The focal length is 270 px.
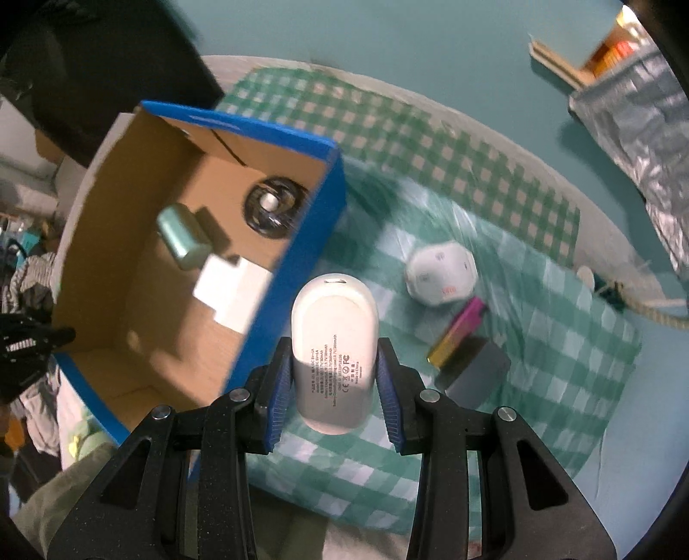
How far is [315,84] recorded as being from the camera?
633 mm

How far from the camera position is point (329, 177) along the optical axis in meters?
0.160

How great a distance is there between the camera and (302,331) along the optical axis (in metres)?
0.095

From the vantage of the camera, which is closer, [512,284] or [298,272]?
[298,272]

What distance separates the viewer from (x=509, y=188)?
1.862 feet

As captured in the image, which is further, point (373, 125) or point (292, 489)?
point (373, 125)

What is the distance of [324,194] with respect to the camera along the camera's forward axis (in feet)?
0.558

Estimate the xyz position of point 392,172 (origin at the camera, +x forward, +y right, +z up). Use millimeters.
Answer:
(587, 140, 253)

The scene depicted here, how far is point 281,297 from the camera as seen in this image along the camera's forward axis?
0.618ft

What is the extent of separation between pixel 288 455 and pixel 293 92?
2.806 feet

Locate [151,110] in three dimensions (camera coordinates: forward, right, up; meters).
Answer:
(0.184, -0.187, 0.173)

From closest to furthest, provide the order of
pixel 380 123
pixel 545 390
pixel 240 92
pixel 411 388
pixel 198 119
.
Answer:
pixel 411 388 → pixel 198 119 → pixel 545 390 → pixel 380 123 → pixel 240 92

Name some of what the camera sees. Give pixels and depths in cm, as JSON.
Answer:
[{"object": "grey block", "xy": [478, 371], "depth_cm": 20.0}, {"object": "pink-and-gold bar", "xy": [459, 336], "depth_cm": 23.3}, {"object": "white rounded gadget", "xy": [439, 276], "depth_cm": 22.7}, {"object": "white oval case", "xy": [334, 349], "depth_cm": 9.2}]

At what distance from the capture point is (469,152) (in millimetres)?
576

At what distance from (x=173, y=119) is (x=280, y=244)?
0.589 ft

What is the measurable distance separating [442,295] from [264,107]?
0.754m

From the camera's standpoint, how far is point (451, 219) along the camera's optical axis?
0.815 ft

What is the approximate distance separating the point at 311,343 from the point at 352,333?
0.050ft
